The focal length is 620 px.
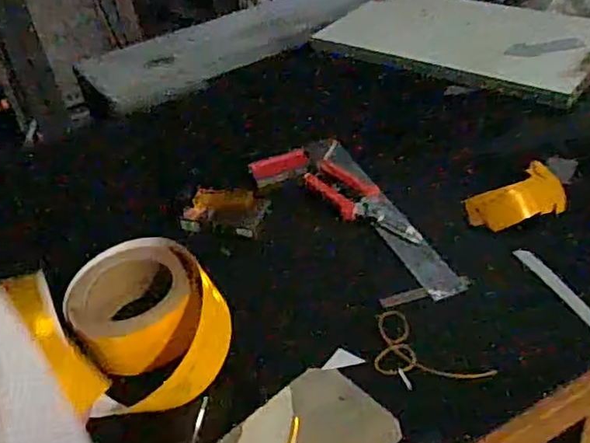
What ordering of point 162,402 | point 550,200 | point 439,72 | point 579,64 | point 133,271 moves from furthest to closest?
point 439,72
point 579,64
point 550,200
point 133,271
point 162,402

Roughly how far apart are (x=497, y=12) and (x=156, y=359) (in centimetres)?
77.2

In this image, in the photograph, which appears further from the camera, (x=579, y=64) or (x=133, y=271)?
(x=579, y=64)

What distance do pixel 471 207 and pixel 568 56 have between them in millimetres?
375

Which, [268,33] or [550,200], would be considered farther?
[268,33]

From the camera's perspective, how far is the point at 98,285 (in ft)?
1.904

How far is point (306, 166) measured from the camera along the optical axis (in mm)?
756

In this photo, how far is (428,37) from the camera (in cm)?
106.5

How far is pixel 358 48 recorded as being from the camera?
1066 mm

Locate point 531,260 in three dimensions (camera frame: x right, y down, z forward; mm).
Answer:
(238, 40, 610)

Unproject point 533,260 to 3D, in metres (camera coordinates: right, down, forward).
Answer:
(0.239, 0.039, 0.608)

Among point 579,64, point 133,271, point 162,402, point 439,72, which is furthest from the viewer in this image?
point 439,72

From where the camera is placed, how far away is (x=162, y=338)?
1.826 ft

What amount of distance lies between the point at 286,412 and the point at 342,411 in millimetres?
47

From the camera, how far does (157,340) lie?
55.6 cm

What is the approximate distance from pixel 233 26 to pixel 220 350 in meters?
0.770

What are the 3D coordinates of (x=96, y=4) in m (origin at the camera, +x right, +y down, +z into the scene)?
(-0.366, -0.401, 1.149)

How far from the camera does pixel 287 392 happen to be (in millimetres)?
525

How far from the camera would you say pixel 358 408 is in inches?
19.92

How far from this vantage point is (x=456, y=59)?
40.84 inches

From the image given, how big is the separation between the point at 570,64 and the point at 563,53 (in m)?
0.020

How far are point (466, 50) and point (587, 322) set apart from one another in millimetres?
609

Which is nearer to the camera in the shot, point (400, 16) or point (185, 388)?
point (185, 388)
